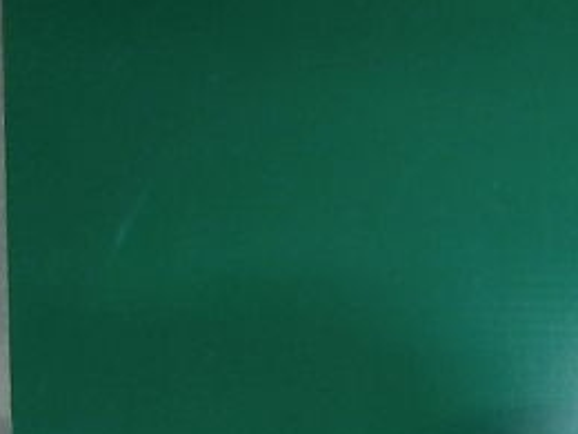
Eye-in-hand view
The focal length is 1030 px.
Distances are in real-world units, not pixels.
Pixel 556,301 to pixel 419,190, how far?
3.2cm
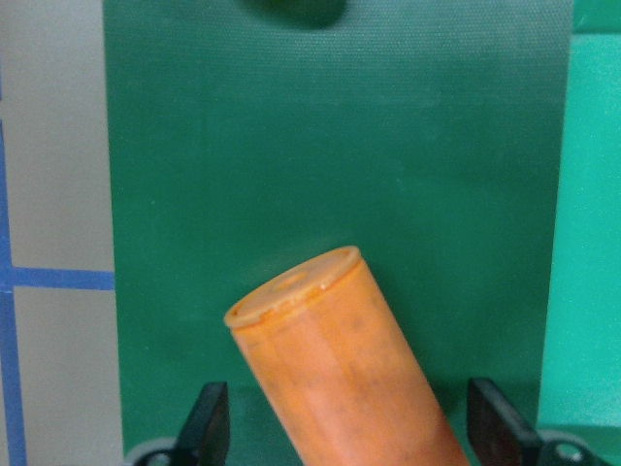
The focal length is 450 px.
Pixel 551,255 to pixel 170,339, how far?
13.2cm
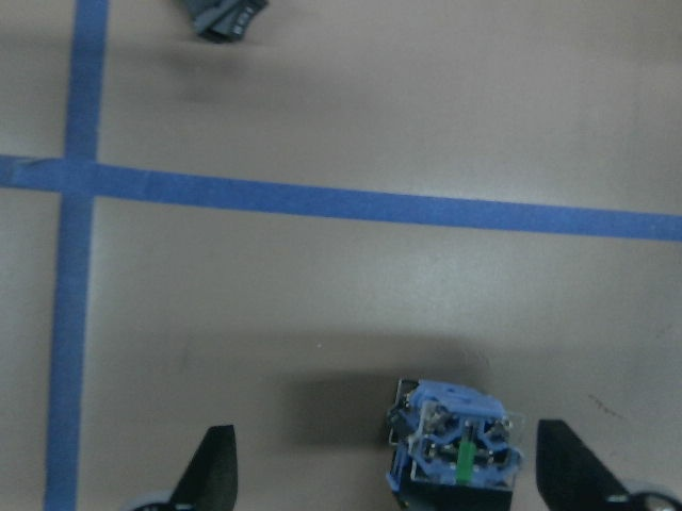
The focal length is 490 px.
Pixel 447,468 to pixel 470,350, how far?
4.4cm
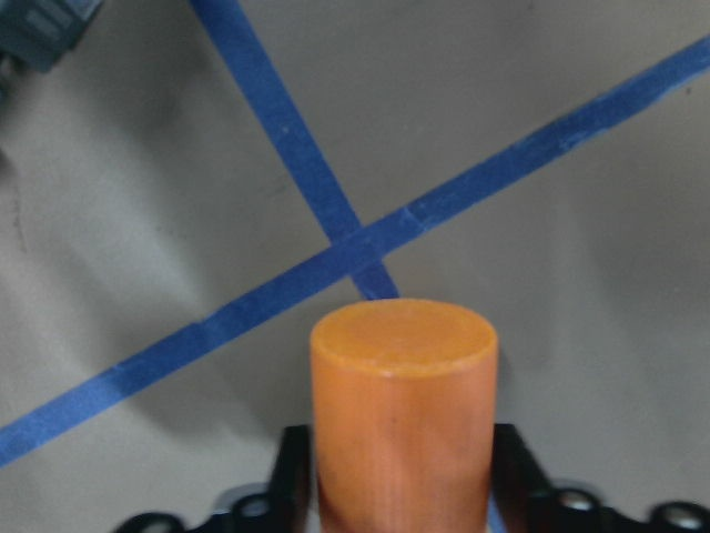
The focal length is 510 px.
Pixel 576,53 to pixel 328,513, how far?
13.6cm
